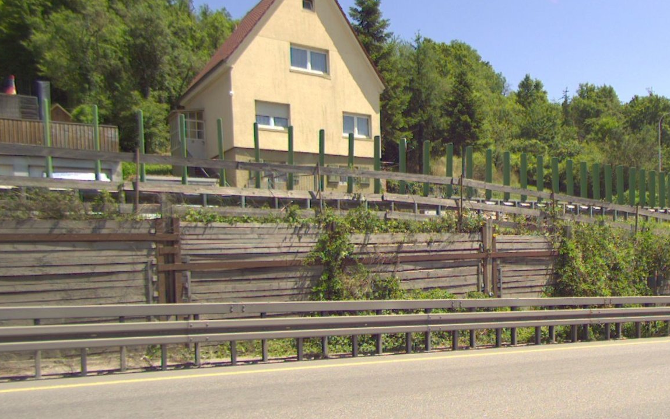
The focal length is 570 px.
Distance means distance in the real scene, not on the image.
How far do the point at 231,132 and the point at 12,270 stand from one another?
17.4 metres

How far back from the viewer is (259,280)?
33.8 feet

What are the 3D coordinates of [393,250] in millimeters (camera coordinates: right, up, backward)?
(1164, -762, -11273)

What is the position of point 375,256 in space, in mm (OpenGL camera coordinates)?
(792, -878, -11158)

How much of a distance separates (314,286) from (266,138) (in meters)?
17.0

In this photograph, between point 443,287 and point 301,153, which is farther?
point 301,153

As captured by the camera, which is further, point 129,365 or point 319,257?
point 319,257

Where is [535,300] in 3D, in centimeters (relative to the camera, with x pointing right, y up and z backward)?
(406, -176, -1113)

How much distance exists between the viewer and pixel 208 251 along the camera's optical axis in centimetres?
1001

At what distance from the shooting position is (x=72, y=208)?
9.55 m

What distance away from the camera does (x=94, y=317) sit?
9391mm

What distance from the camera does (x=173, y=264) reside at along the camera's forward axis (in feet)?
32.1

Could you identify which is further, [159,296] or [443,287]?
[443,287]

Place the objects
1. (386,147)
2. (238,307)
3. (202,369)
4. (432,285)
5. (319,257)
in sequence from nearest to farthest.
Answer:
(202,369)
(238,307)
(319,257)
(432,285)
(386,147)

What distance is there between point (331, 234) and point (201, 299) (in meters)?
2.90

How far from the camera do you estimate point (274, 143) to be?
1059 inches

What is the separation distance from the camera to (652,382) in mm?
6747

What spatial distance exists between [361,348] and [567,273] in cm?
572

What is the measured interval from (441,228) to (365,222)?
5.71ft

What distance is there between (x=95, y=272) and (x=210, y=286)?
1.70 m

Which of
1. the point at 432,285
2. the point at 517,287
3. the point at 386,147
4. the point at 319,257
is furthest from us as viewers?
the point at 386,147

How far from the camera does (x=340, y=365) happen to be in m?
8.39

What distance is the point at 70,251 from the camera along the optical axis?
9.31 metres
